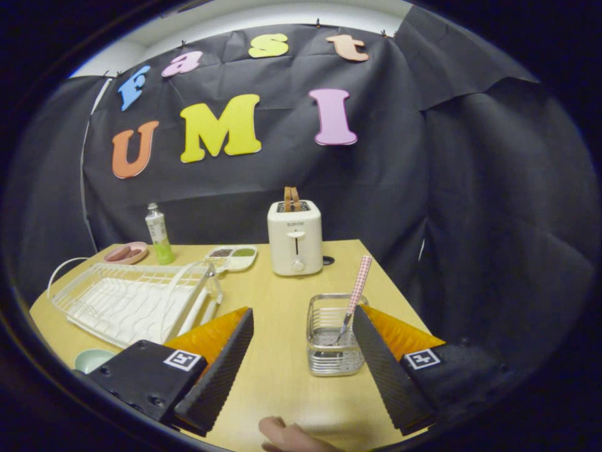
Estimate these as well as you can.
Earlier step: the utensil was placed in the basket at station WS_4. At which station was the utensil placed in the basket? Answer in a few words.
Station WS_4

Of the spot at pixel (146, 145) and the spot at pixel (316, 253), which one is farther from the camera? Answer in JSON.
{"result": "spot at pixel (146, 145)"}

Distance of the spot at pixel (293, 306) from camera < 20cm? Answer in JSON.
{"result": false}

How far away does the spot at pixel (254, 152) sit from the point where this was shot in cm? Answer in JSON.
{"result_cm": 69}

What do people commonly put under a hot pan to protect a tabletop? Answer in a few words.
A trivet or heat mat

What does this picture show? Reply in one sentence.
A two-jawed gripper reaches over a light wooden table holding a toaster, a dish rack, a bottle and a wire basket, with colourful letters on a black curtain behind.

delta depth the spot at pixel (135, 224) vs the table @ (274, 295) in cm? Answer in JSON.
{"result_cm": 33}

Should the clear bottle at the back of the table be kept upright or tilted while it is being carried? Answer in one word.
Upright

